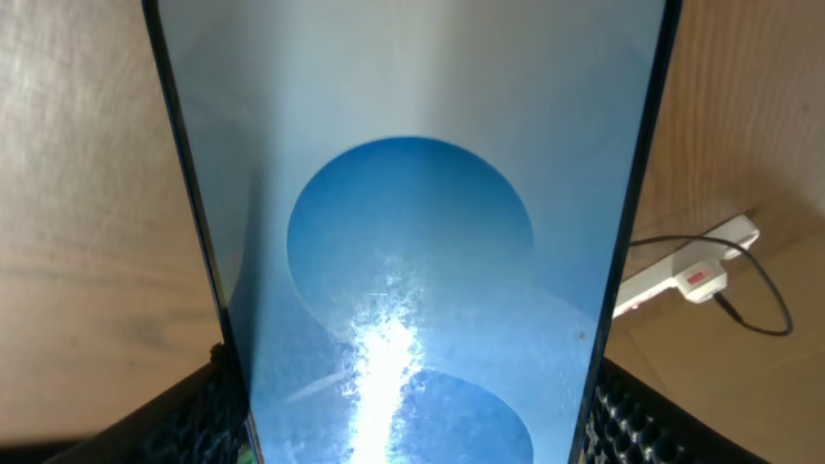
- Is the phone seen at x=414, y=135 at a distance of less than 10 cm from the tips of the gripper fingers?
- Yep.
